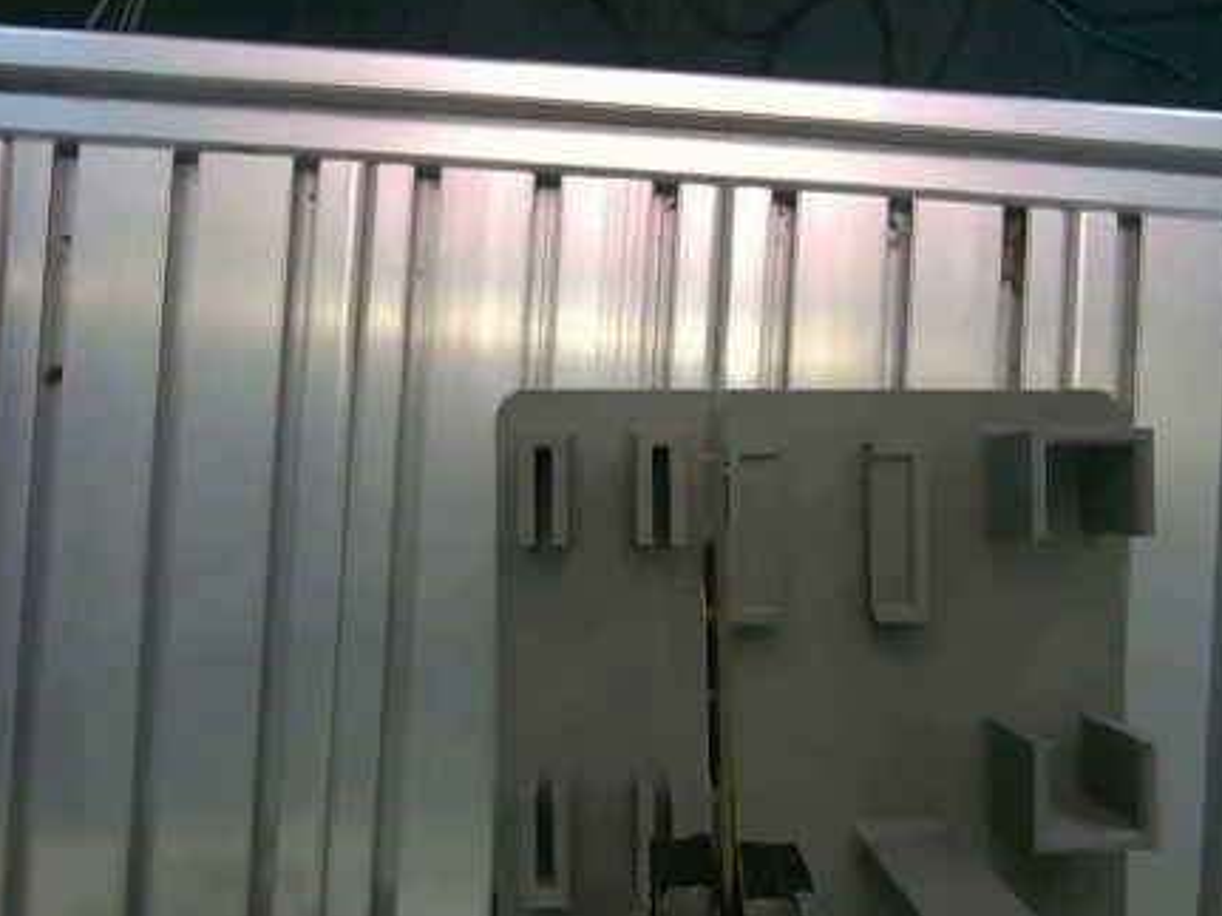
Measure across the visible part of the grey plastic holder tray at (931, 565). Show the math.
Real size ≈ 20.4 cm
Edge pixels: (500, 683), (1121, 683)
Size in pixels = 1121 − 500 = 621 px
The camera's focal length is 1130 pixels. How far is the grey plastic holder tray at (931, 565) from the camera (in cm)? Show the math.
Depth = focal length × real size ÷ size in pixels = 1130 × 20.4 ÷ 621 = 37.1 cm
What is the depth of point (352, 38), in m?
1.199
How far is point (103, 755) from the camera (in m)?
0.363
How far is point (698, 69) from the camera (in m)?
1.213
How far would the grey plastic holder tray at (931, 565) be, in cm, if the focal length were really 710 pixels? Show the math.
Depth = focal length × real size ÷ size in pixels = 710 × 20.4 ÷ 621 = 23.3 cm
